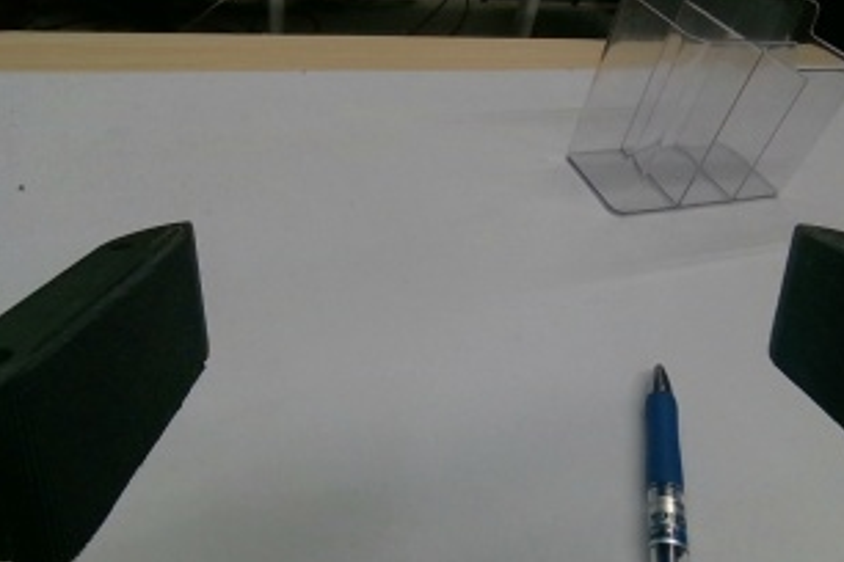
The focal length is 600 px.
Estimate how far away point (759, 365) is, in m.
0.261
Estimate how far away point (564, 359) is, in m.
0.245
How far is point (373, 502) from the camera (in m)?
0.188
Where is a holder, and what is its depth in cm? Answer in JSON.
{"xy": [718, 89], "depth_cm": 28.6}
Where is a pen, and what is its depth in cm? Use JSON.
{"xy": [663, 455], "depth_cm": 20.7}
